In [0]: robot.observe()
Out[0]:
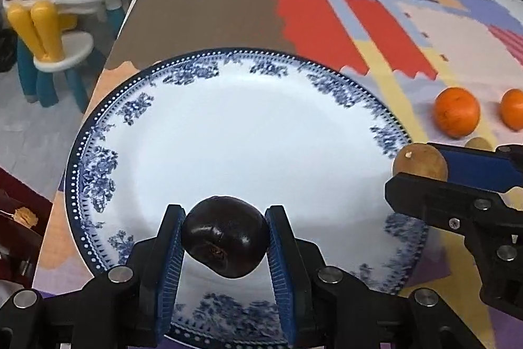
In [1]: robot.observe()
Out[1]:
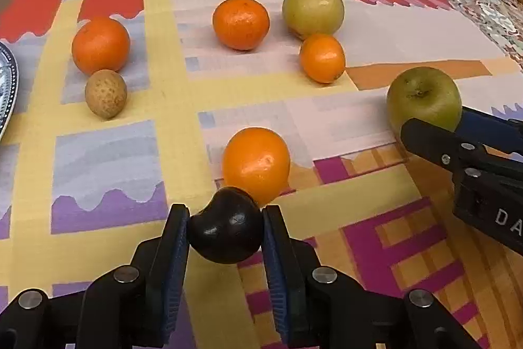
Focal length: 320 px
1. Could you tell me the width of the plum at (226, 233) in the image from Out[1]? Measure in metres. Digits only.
0.027
